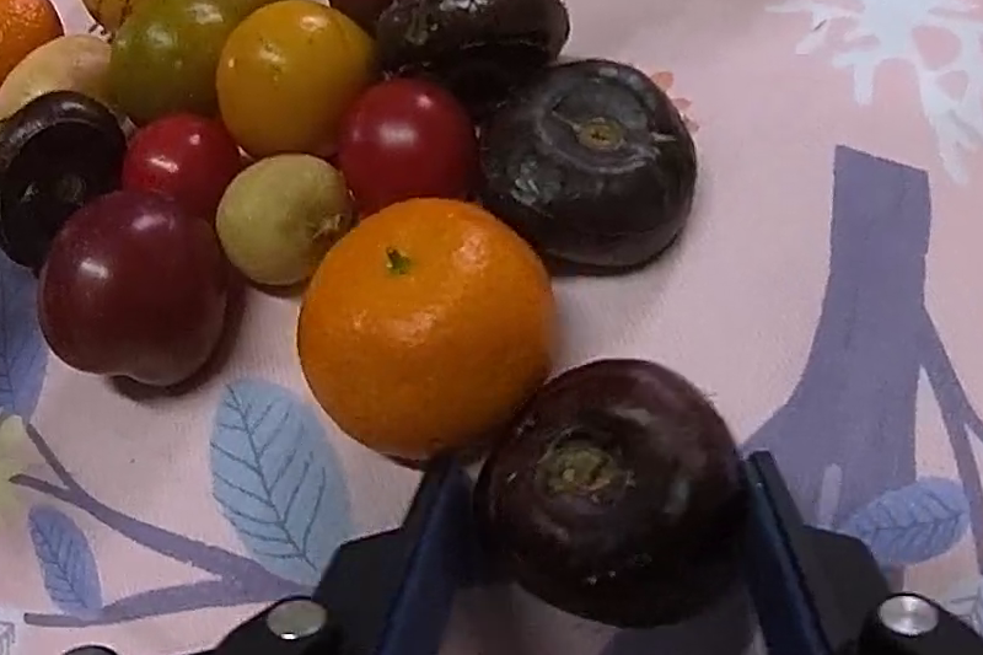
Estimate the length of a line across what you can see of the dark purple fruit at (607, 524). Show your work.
Actual size ≈ 4.1 cm
Edge pixels: (594, 619), (630, 360)
Size in pixels = √((630 − 594)² + (619 − 360)²) = 261 px
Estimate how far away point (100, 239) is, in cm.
11.7
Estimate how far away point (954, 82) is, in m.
0.18
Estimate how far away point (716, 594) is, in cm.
11.1
